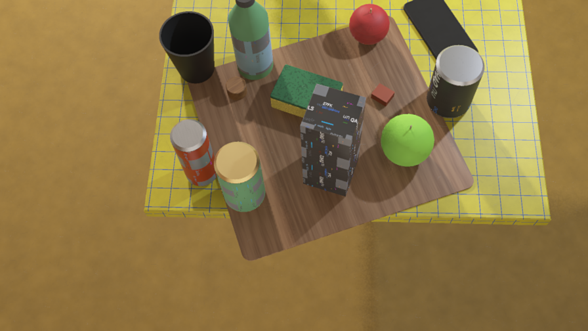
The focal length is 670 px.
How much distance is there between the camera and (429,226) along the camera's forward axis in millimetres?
1826

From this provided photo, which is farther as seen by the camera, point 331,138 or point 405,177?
point 405,177

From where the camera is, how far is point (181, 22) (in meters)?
1.115

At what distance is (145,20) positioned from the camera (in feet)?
7.054

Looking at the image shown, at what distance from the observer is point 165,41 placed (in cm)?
110.2

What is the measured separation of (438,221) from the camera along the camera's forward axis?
106.5 cm

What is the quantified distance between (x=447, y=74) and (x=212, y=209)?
1.380 feet

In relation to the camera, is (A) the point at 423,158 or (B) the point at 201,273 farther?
(B) the point at 201,273

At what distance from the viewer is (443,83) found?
1.037 m

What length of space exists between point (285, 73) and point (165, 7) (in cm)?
117.8

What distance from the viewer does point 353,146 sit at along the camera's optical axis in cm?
94.1

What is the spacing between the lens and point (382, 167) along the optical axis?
1084mm

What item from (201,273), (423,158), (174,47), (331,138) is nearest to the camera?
(331,138)

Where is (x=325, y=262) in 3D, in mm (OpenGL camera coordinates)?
(85, -258, -1794)

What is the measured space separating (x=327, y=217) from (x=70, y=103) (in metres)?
1.248

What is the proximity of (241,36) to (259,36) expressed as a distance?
2.8 cm

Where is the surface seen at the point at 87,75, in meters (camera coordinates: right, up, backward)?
(-0.636, 0.278, -2.070)

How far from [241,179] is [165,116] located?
259 millimetres

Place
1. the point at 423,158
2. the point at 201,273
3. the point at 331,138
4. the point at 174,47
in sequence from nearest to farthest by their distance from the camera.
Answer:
the point at 331,138, the point at 423,158, the point at 174,47, the point at 201,273

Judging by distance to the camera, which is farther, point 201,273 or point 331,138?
point 201,273

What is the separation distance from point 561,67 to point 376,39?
1105 millimetres

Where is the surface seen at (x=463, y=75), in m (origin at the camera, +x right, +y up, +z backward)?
(0.258, 0.136, -1.023)

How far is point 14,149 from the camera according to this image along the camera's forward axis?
6.461 feet
